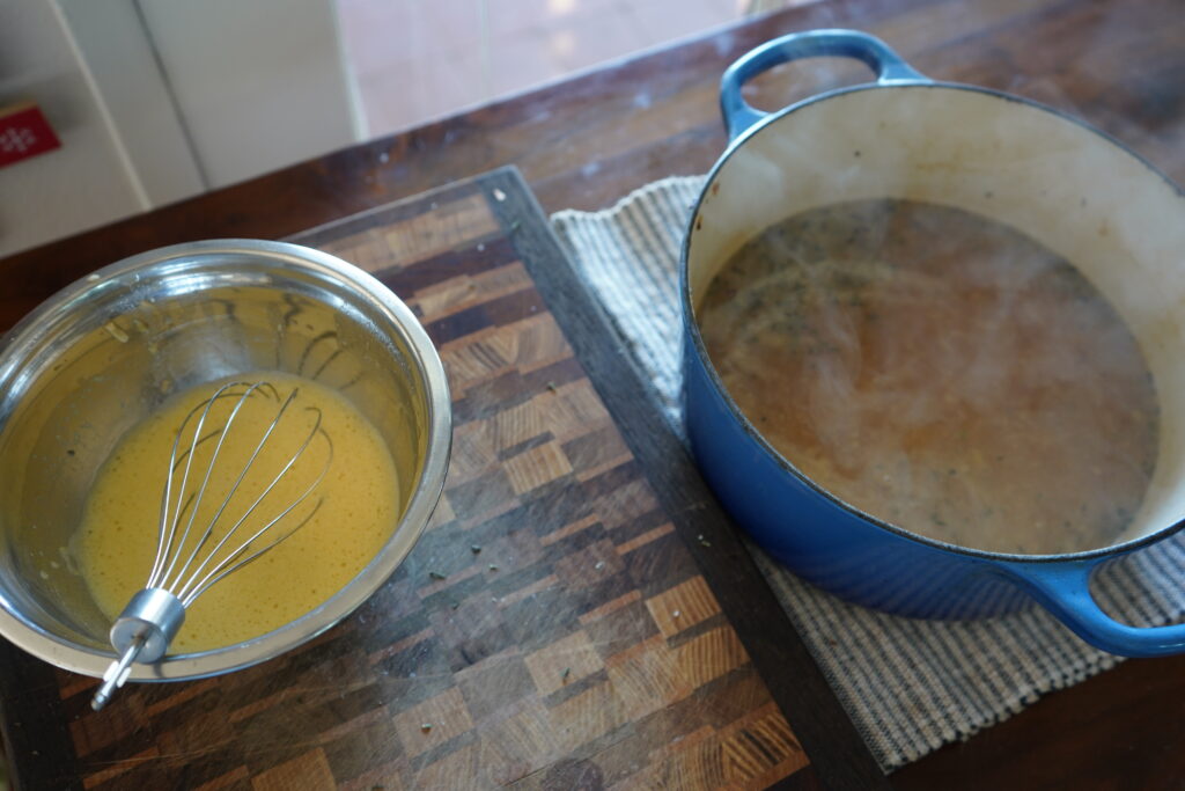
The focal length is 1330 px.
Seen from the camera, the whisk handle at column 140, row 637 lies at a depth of 0.549 m.
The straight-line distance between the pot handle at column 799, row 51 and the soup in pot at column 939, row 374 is 0.197 m.
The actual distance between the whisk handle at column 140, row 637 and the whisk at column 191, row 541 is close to 0.104 m.
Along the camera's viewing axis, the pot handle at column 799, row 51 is 0.741 m out.
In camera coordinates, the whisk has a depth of 0.649 m.
